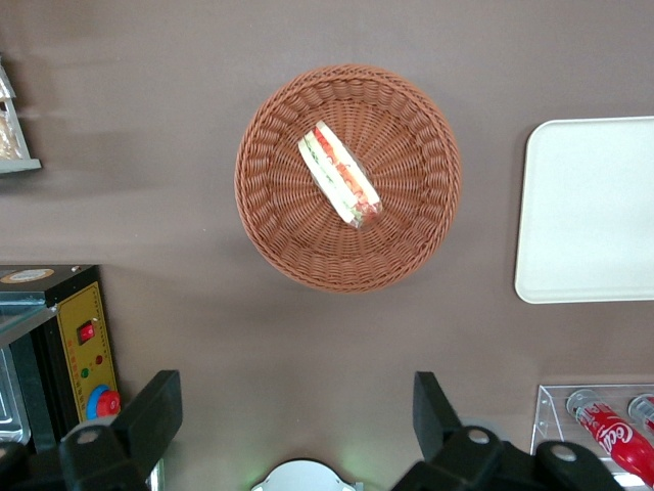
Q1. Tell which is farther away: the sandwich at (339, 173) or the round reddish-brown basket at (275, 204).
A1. The round reddish-brown basket is further.

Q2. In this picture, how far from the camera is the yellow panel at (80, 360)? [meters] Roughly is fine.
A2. Estimated at 0.55 m.

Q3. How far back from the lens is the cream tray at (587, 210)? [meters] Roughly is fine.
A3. I'd estimate 0.57 m.

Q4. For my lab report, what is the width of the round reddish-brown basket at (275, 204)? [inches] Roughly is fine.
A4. About 11 in, judging by the image.

